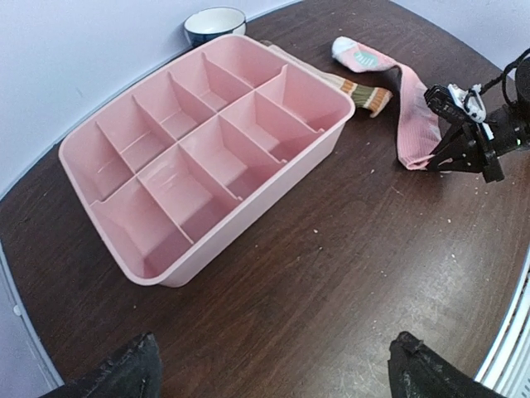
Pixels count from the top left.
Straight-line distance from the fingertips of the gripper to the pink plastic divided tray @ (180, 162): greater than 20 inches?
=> No.
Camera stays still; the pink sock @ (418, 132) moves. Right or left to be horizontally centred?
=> Left.
